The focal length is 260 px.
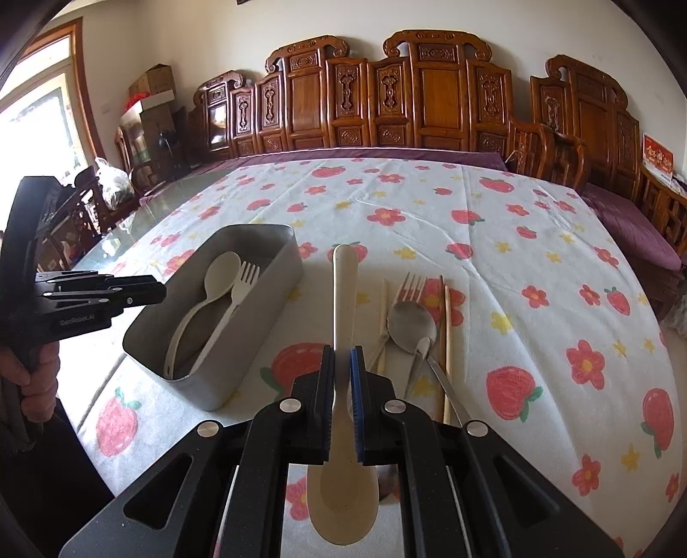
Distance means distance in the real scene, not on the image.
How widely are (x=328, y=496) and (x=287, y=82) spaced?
1655 mm

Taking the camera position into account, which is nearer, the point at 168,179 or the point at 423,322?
the point at 423,322

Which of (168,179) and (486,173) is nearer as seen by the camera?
(486,173)

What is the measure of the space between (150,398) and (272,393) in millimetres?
139

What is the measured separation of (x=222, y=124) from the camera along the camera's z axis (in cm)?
140.3

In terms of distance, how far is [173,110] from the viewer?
1.441 metres

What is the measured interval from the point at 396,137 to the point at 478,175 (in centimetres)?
77.3

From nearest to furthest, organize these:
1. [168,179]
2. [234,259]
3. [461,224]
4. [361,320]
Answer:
[361,320], [234,259], [461,224], [168,179]

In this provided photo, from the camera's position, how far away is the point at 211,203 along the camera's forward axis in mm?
559

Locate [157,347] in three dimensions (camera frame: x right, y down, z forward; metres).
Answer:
(-0.200, 0.063, 0.231)

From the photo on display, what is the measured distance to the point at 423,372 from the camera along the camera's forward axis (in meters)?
0.199

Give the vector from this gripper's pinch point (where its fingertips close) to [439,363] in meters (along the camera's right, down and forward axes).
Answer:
(0.079, 0.024, 0.072)

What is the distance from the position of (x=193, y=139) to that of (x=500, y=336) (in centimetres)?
218.8

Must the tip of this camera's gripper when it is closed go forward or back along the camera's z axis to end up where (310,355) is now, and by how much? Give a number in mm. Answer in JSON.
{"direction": "forward", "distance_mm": 97}

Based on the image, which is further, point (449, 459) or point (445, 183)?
point (445, 183)

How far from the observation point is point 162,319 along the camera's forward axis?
0.239 meters

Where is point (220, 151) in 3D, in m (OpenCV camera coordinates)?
(-0.840, -0.956, 1.513)

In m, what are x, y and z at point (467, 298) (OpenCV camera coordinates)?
(0.129, 0.008, 0.249)

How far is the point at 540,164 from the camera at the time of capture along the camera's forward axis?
520 millimetres

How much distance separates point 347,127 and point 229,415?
135.5 cm

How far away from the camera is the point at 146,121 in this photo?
1.215 meters

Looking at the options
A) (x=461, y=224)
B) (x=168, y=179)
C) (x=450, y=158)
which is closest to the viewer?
(x=461, y=224)

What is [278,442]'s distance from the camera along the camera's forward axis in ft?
0.205

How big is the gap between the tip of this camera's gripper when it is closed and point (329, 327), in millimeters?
118

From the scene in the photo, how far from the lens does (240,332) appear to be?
204 millimetres

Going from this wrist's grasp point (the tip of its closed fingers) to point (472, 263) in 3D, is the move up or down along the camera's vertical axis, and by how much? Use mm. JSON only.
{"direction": "up", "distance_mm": 67}

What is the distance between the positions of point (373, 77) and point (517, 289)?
127.2cm
